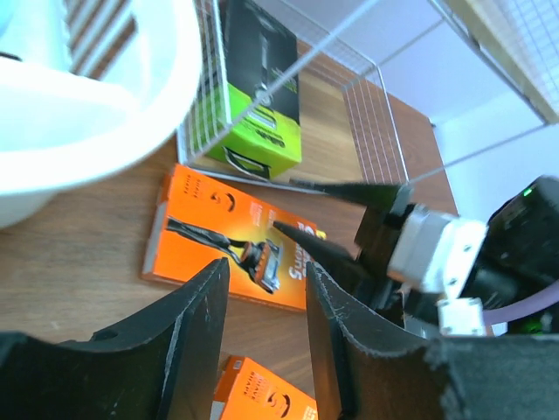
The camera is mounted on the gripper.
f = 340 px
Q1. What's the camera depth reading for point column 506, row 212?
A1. The depth is 24.5cm.

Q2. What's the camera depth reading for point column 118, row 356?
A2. The depth is 4.7cm.

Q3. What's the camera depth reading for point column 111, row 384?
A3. The depth is 5.0cm.

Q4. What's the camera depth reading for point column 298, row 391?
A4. The depth is 30.6cm.

